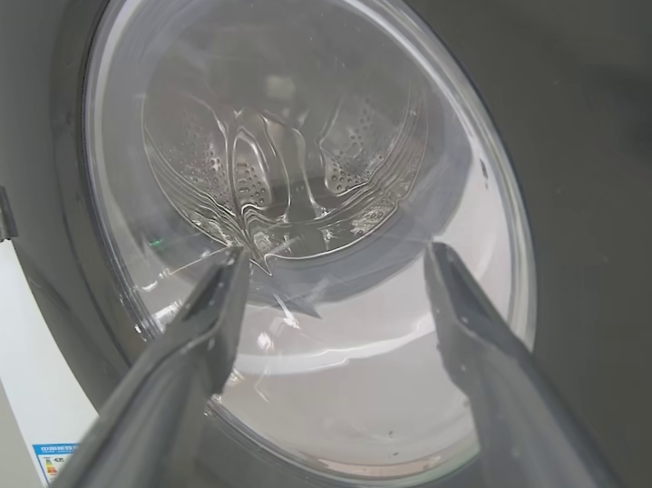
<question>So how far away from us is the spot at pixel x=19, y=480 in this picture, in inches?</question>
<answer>Close to 25.1 inches.</answer>
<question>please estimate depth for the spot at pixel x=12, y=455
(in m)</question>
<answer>About 0.671 meters from the camera.</answer>
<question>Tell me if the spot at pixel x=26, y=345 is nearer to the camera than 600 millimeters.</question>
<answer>Yes.</answer>
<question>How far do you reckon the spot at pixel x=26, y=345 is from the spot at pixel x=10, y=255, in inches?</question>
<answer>They're about 4.1 inches apart.</answer>
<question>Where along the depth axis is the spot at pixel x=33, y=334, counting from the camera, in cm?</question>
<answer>I'd say 44.9 centimeters.</answer>
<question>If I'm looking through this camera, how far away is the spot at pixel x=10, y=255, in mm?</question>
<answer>Depth: 406 millimeters.</answer>
